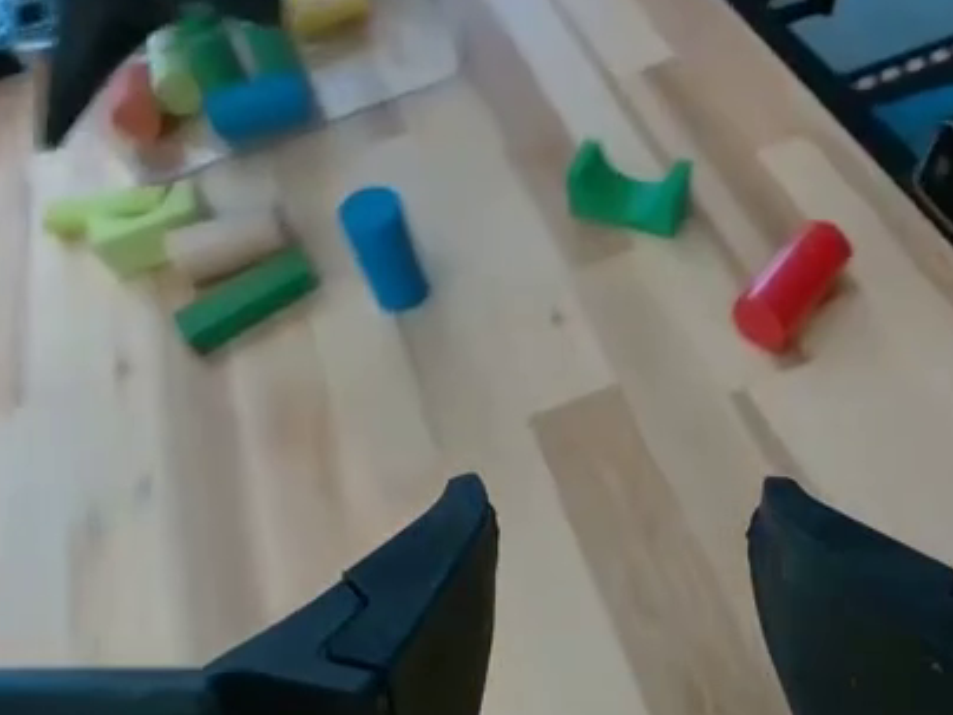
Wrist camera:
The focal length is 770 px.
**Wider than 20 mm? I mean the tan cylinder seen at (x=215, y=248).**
Yep.

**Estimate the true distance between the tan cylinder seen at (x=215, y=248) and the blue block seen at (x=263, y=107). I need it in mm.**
116 mm.

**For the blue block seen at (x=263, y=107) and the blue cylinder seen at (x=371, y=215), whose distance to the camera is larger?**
The blue block.

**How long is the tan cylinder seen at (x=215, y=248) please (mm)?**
60 mm.

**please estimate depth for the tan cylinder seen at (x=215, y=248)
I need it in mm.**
409 mm.

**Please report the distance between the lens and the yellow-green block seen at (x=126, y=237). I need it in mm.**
415 mm.

